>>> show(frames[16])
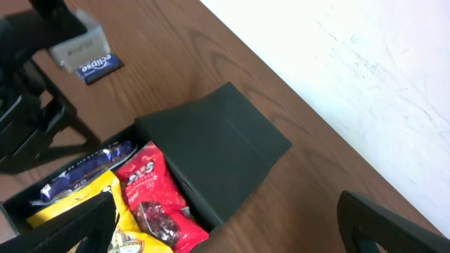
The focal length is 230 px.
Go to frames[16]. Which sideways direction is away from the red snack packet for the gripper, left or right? Right.
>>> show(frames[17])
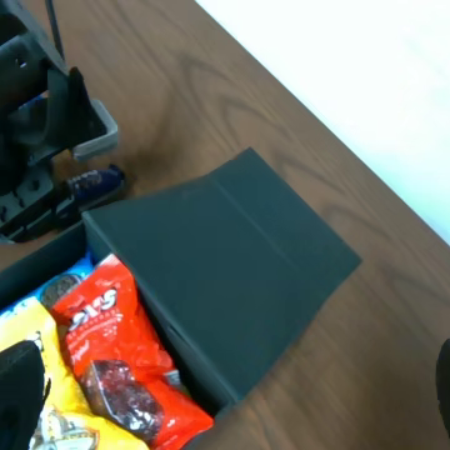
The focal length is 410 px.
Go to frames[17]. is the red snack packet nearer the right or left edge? Left.
